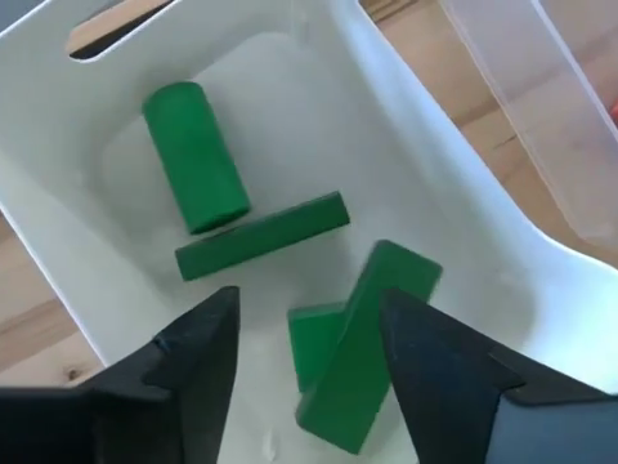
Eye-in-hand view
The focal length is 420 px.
the surface at 48,311 distance from the green bar near 366,340: 16 cm
distance from camera to the surface at 419,199: 20 cm
the surface at 48,311 distance from lens: 20 cm
the green bar near 366,340 depth from viewpoint: 15 cm
range the surface at 419,199 to the surface at 561,322: 8 cm
the surface at 344,134 / the surface at 281,35 distance: 6 cm
the surface at 519,177 distance from viewpoint: 21 cm
the surface at 344,134 depth estimate: 20 cm
